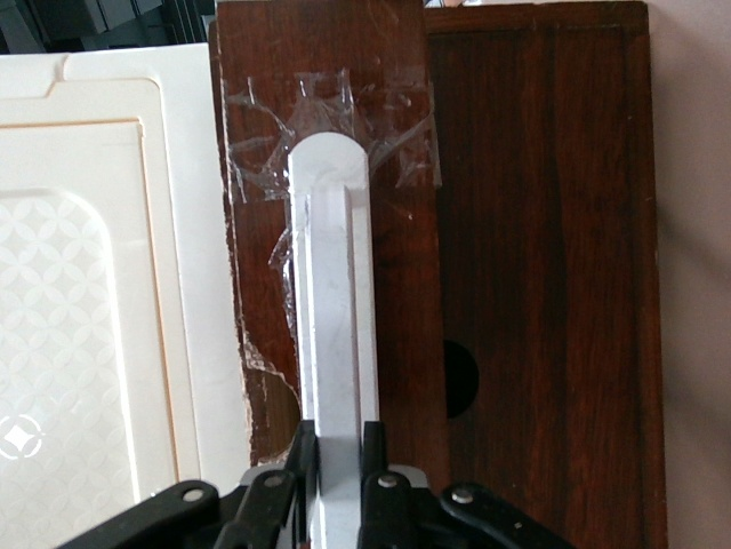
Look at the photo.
distance pixel <328, 144> and the long white bar handle at <334, 297>
A. 1.1cm
B. 2.4cm
C. 5.1cm
D. 10.7cm
Answer:
C
distance from camera to the long white bar handle at <334, 297>?
A. 24.4cm
B. 13.8cm
Answer:
B
Does pixel <318, 136> sit beyond the 30cm mark from the camera?
A. No
B. Yes
Answer:
A
With pixel <328, 144> as zero, what's the depth of pixel <135, 150>?
A. 4.3cm
B. 2.7cm
C. 6.9cm
Answer:
C
Farther one, pixel <310, 169> or pixel <422, 438>?
A. pixel <310, 169>
B. pixel <422, 438>
Answer:
B
